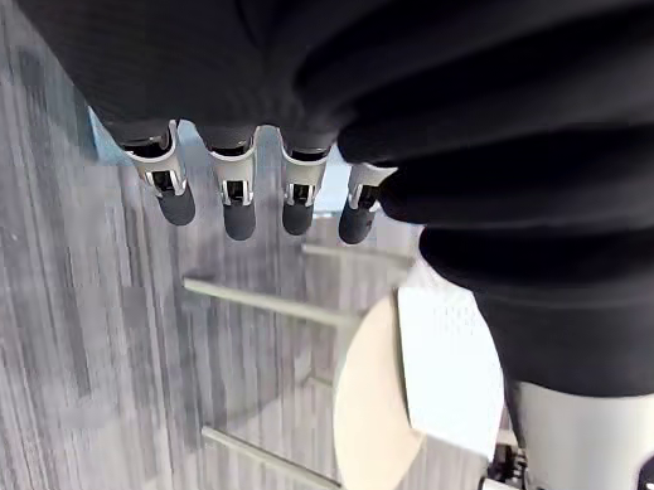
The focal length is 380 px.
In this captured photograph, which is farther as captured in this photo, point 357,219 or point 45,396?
point 45,396

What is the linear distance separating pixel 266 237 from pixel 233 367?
0.329m

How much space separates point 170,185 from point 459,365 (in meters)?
0.520

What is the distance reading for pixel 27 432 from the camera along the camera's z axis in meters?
0.545

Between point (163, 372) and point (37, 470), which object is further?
point (163, 372)

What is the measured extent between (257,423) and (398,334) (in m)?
0.552

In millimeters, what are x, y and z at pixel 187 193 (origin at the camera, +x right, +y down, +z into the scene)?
(-57, -20, 153)

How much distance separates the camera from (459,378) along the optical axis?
22.03 inches

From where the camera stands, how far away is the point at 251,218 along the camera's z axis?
16.6cm

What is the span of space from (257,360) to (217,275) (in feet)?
0.851

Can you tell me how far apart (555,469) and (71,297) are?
68.4 centimetres

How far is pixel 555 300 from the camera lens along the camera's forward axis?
0.254ft

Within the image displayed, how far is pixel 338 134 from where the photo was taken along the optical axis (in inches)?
2.90

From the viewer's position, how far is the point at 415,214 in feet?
0.258

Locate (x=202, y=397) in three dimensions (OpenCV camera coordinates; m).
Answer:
(-0.282, 0.344, 0.815)

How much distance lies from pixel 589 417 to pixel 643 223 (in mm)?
68

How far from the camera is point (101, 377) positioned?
63.8cm

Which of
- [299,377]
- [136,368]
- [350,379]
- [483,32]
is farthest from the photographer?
[299,377]

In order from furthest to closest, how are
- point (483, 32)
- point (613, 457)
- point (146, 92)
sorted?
point (613, 457), point (146, 92), point (483, 32)

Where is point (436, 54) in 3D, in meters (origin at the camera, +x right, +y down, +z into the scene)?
(0.014, -0.024, 0.050)

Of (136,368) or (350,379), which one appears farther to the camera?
(136,368)

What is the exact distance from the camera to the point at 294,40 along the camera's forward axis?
56 mm

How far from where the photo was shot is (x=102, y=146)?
0.609 m
